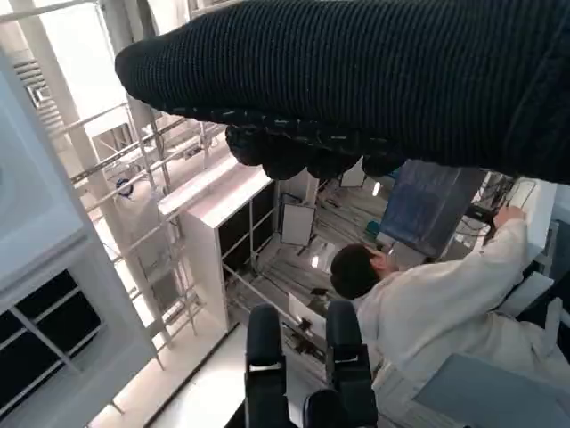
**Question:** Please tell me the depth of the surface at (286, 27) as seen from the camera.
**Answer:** about 2.6 inches

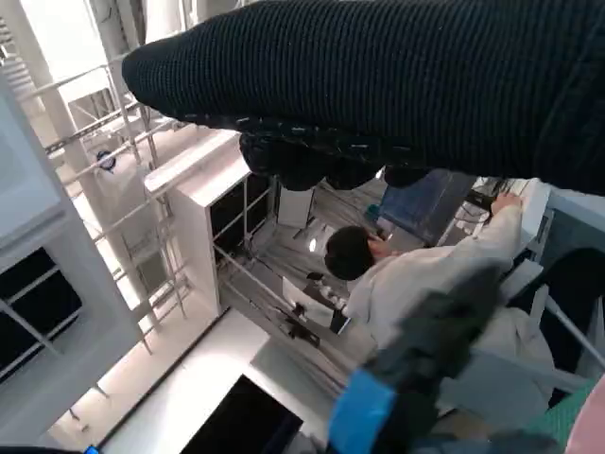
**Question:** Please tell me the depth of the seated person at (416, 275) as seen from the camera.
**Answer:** about 39.8 inches

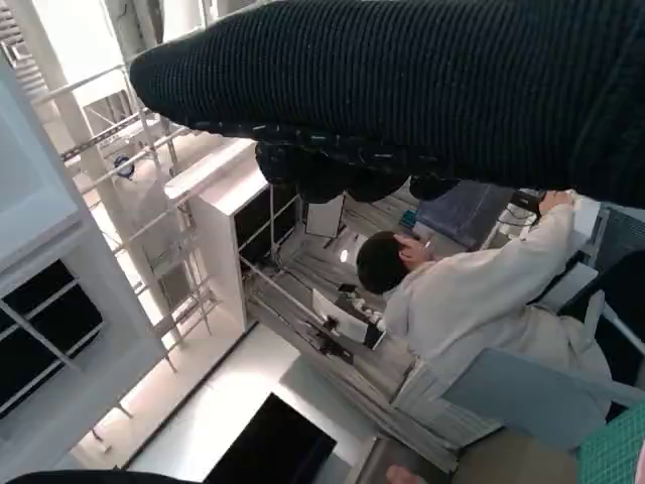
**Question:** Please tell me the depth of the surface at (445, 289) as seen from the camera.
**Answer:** about 40.3 inches

